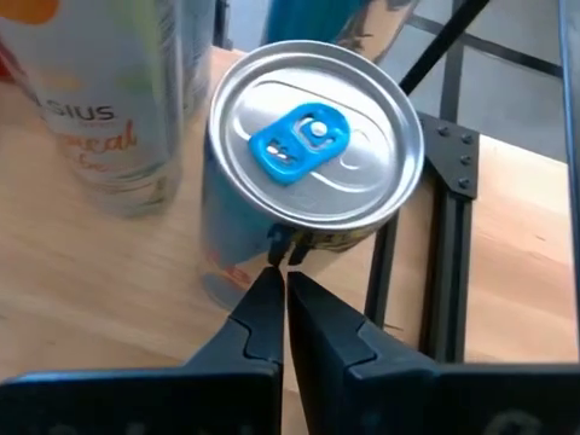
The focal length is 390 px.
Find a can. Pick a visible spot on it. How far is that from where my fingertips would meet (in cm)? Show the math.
Where the fingertips would meet: pixel (294, 285), depth ≈ 10.9 cm
Can: pixel (314, 146), depth ≈ 9.2 cm
Forward = object depth − fingertip depth = 9.2 − 10.9 = -1.7 cm
Right of the fingertips ≈ 0.3 cm
Down from the fingertips ≈ -3.5 cm
Total distance = √(forward² + right² + down²) = √((-1.7)² + 0.3² + (-3.5)²) = 3.9 cm
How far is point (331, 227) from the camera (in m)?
0.087
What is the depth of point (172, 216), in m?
0.226
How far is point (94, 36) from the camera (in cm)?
9.8
